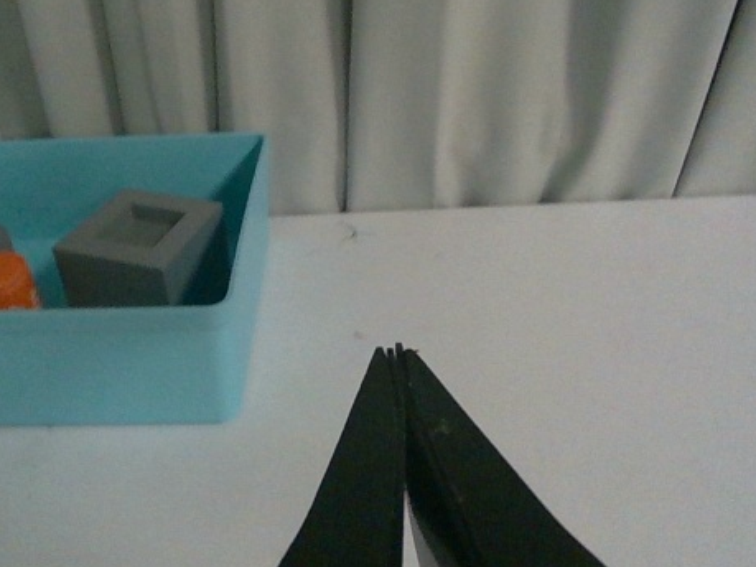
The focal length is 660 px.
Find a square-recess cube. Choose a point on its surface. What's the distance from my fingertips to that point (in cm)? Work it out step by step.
Where the fingertips would meet: at (367, 363), depth ≈ 10.0 cm
Square-recess cube: at (137, 256), depth ≈ 44.6 cm
Ahead = object depth - fingertip depth = 44.6 - 10.0 = 34.6 cm
Right of the fingertips ≈ -12.9 cm
Down from the fingertips ≈ 0.5 cm
Total distance = √(ahead² + right² + down²) = √(34.6² + (-12.9)² + 0.5²) = 36.9 cm
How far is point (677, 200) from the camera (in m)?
0.651
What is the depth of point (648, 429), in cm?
41.5
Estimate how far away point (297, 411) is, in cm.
43.7
